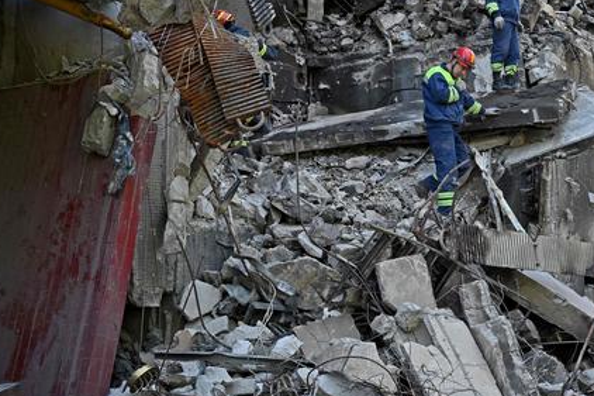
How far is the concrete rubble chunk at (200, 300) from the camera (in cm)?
510.2
